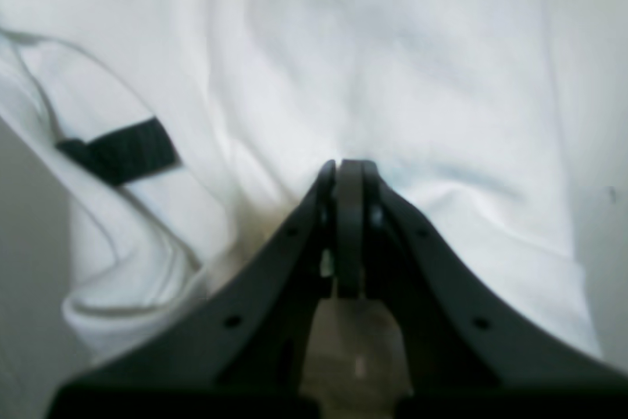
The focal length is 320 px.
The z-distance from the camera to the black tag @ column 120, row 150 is 149 millimeters.
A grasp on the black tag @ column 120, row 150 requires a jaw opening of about 24 millimeters.
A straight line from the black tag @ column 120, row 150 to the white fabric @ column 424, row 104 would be 142 millimeters long.
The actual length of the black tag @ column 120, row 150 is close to 44 millimeters.
